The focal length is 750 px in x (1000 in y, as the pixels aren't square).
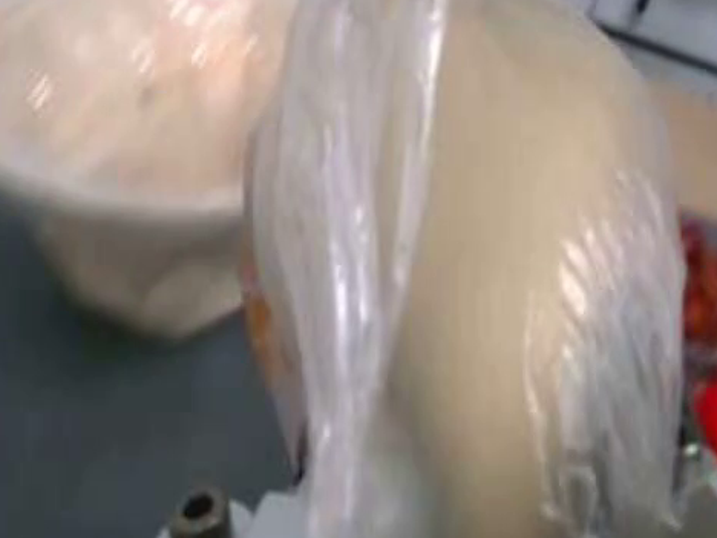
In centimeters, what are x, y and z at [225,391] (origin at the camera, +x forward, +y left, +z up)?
(27.9, 4.8, -3.4)

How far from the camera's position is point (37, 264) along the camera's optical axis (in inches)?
11.73

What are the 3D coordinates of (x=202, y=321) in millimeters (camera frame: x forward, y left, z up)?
(282, 57, -15)

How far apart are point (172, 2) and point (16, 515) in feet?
0.601

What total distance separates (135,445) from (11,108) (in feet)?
0.303

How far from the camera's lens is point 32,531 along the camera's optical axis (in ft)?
0.730

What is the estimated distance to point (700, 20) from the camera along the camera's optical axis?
109.13 inches

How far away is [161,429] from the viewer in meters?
0.259

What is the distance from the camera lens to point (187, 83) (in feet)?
1.097

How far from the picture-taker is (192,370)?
28.2cm

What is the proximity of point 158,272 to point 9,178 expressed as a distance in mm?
48

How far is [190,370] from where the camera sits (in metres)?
0.282

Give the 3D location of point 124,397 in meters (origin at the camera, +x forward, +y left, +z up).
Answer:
(0.265, 0.080, -0.033)

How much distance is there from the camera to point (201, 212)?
22.7cm

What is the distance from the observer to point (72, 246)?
0.234 meters
